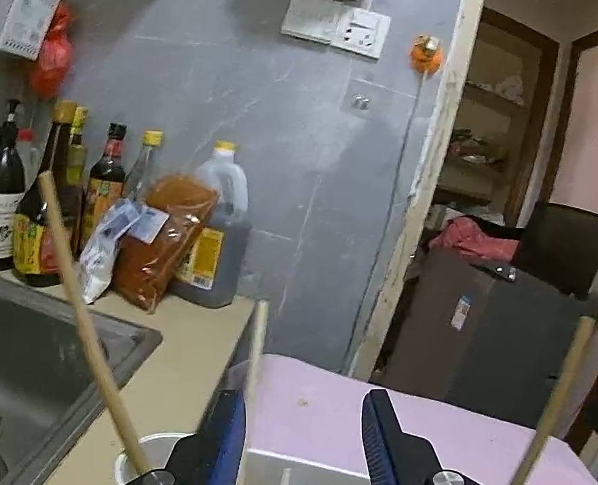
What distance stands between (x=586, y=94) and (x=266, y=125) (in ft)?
5.479

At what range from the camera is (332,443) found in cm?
37.2

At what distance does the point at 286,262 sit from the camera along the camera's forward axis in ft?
2.382

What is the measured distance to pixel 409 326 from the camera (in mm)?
1548

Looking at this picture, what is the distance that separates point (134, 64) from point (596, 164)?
1637 millimetres

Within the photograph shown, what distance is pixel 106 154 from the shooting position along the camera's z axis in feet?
2.135

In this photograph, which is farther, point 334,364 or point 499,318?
point 499,318

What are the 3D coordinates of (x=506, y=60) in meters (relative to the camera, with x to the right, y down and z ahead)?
(1.082, -1.004, 1.871)

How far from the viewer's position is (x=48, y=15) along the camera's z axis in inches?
21.32

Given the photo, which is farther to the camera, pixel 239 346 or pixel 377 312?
pixel 377 312

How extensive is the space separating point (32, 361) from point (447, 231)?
167.8 cm

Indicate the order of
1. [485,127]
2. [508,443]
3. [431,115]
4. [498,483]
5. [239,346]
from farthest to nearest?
1. [485,127]
2. [431,115]
3. [239,346]
4. [508,443]
5. [498,483]

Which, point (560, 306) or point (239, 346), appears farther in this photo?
point (560, 306)

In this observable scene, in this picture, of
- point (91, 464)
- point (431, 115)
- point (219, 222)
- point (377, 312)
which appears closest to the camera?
point (91, 464)

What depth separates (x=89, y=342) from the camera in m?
0.136

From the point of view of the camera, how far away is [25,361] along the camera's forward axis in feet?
1.534

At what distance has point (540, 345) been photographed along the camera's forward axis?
1.125m

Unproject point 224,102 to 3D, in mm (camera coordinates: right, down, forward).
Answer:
(-127, -244, 684)

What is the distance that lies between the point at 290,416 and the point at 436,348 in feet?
3.336

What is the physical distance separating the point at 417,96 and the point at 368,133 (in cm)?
11.1

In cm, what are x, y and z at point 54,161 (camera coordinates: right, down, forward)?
(-34.8, -12.6, 51.8)

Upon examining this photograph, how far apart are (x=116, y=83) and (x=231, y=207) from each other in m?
0.346

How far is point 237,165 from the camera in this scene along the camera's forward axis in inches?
25.33
